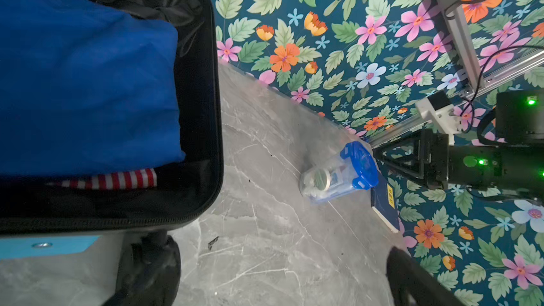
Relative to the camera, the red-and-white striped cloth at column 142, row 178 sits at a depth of 21.2 centimeters.
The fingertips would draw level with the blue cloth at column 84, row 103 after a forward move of 13.9 centimeters.
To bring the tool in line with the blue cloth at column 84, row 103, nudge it left.
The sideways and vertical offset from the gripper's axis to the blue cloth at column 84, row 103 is 18.9 centimeters left and 2.5 centimeters up.
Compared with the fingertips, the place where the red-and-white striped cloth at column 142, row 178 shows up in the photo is higher.
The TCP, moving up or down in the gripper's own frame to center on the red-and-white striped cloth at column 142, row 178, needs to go 3.9 centimeters down.
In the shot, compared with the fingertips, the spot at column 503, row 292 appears lower.
